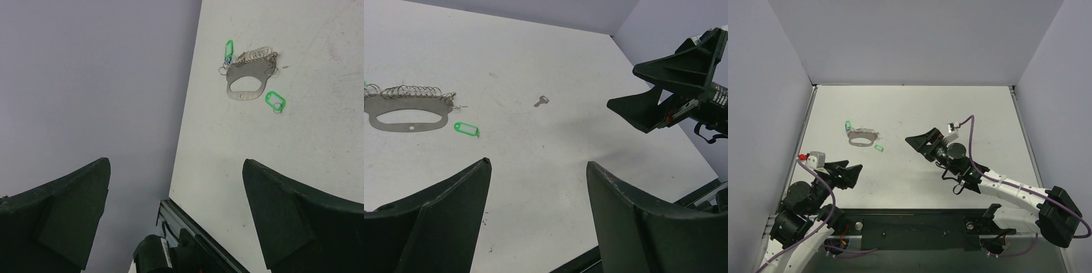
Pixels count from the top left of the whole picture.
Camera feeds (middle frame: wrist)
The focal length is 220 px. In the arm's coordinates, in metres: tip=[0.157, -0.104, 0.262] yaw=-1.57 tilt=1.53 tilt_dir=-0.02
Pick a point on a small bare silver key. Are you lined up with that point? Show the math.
Small bare silver key: pixel (541, 102)
Where the gripper would land if lowered straight down: (473, 241)
Gap right in the picture ≈ 0.102 m
Gap up in the picture ≈ 0.338 m
Picture right, in the arm's axes = (cos(yaw), sin(yaw)) = (cos(-1.57), sin(-1.57)) = (0.001, -1.000)
Picture up, in the arm's axes = (-sin(yaw), cos(yaw)) = (1.000, 0.001)
Move = gap right · picture right + gap up · picture up = 0.102 · (0.001, -1.000) + 0.338 · (1.000, 0.001) = (0.338, -0.102) m
New position = tip + move = (0.157, -0.104) + (0.338, -0.102) = (0.495, -0.206) m
Distance to move = √(0.338² + (-0.102)²) = 0.353 m
Lined up (within 0.02 m)? 0.353 ≥ 0.02, so no
